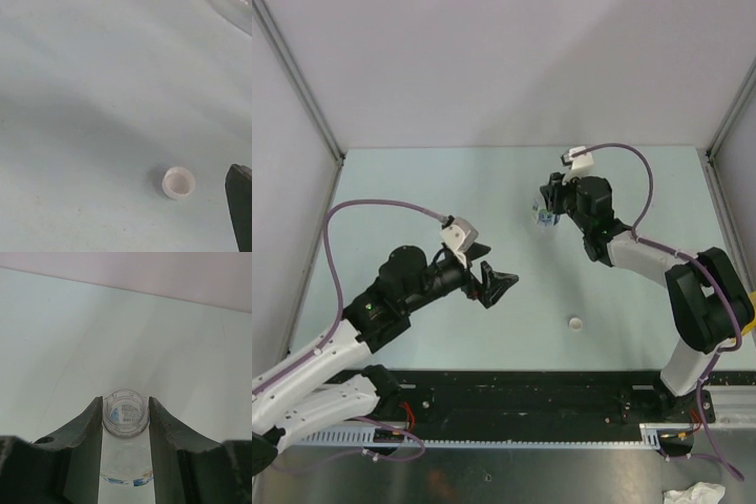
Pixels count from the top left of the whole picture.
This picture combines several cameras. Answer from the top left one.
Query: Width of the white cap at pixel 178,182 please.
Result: ~0.037 metres
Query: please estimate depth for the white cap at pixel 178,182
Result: ~0.441 metres
